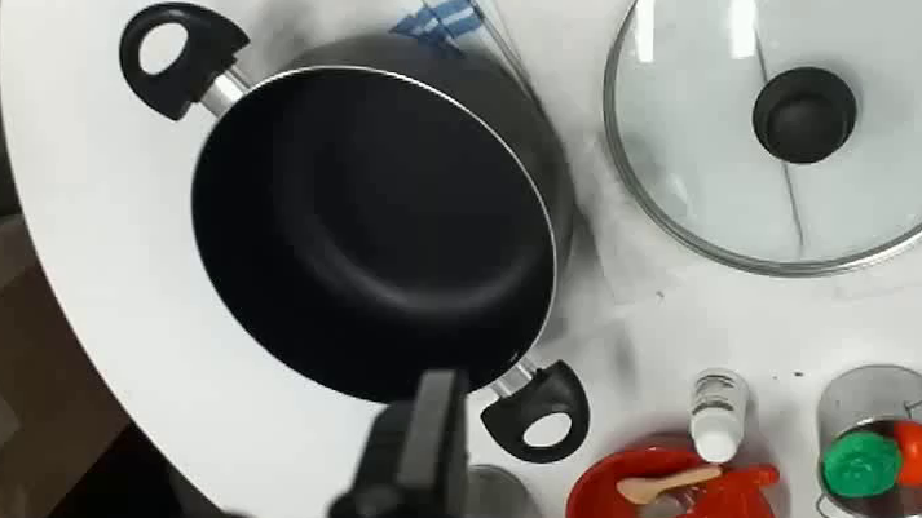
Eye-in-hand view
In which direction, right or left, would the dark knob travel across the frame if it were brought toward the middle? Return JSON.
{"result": "left"}
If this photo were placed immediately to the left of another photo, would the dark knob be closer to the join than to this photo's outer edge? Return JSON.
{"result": "yes"}
